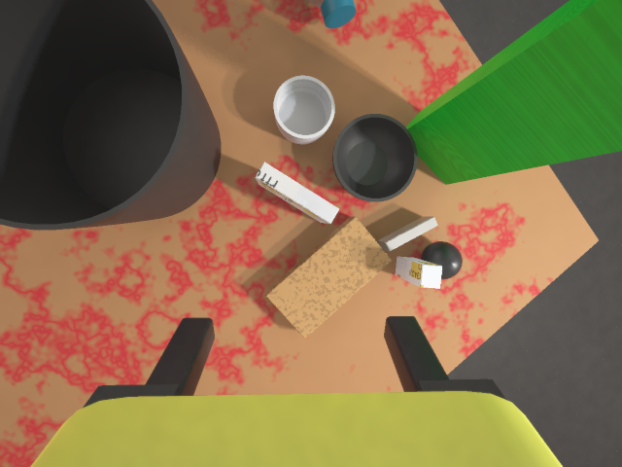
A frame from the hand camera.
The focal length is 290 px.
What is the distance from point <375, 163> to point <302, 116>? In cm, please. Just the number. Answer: 9.0
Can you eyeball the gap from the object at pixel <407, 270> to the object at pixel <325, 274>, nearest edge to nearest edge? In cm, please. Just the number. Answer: 1.3
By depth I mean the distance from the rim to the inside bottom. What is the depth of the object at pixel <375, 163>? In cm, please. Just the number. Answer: 2.8
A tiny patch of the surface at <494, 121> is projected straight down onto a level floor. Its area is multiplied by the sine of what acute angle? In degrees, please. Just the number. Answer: 0
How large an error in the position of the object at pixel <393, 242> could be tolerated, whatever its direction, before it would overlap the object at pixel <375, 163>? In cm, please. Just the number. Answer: 3.7
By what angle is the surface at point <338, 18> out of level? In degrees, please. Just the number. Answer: 90
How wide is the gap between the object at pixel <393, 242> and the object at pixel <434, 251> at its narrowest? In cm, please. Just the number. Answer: 1.6
